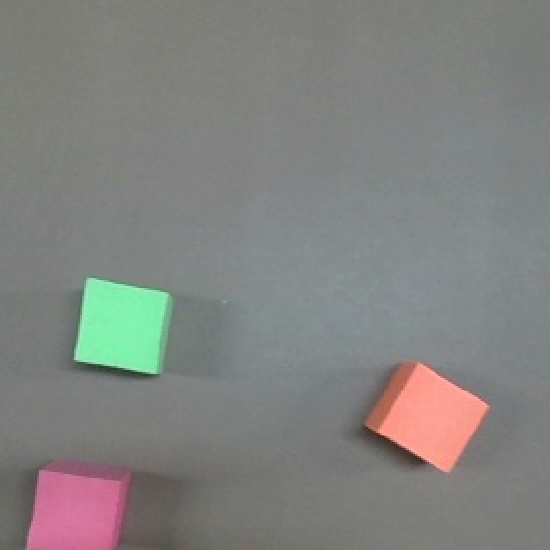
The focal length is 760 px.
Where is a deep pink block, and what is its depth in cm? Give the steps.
Position in the image: (79, 500)
Opposite edges: (36, 503), (123, 518)
Size in the image = √((123 - 36)² + (518 - 503)²) = 88 px
Actual size ≈ 6.2 cm
Distance = focal length · actual size / size in the image = 760 · 6.2 / 88 = 53.5 cm
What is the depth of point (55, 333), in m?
0.592
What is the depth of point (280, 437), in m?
0.604
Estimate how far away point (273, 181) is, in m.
0.598
